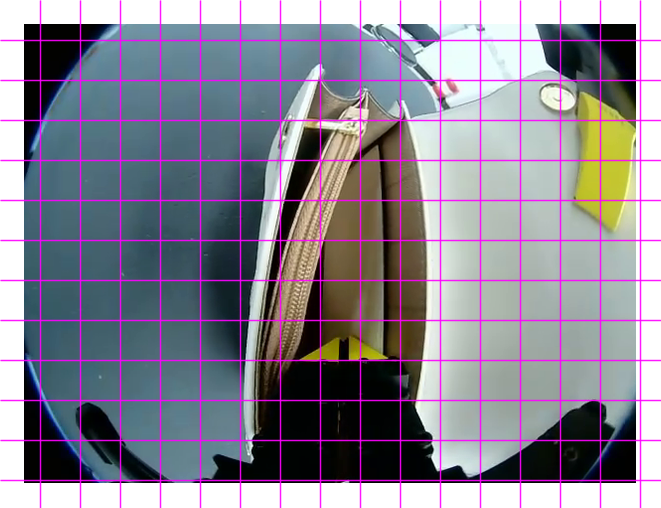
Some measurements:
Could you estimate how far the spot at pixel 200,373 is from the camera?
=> ~0.130m
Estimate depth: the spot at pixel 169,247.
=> ~0.124m
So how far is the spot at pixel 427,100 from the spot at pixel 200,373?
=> ~0.655m
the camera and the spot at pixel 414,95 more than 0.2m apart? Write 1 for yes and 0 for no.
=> 1
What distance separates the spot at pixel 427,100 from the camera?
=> ~0.386m
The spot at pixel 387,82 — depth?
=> ~0.286m
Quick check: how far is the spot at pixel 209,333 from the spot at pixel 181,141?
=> ~0.158m
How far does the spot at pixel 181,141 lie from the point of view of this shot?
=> ~0.123m
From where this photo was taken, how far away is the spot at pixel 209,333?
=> ~0.139m
